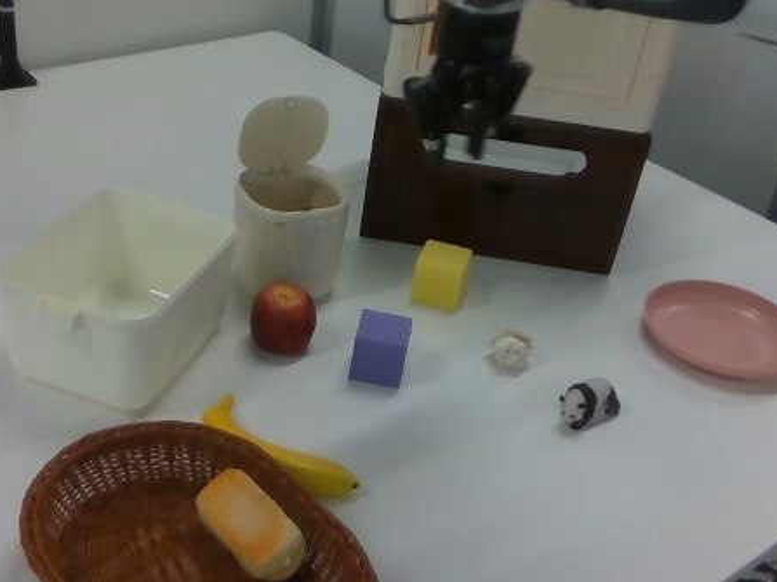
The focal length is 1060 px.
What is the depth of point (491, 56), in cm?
97.5
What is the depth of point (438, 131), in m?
1.039
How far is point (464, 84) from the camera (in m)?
1.005
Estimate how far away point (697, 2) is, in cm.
68.3
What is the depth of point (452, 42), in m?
0.976
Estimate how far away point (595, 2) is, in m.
0.737
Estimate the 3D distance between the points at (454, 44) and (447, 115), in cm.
7.7
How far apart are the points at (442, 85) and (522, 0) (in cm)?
11.0
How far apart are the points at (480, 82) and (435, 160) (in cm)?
9.1
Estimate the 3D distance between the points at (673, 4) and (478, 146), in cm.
39.6
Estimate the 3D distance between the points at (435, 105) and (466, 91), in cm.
4.1
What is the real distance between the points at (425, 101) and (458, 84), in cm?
3.8
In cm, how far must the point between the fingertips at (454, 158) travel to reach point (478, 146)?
2.7
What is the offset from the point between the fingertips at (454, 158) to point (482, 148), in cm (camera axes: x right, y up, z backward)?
2.8, 1.0, 0.6
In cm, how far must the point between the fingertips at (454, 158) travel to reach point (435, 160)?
3.1
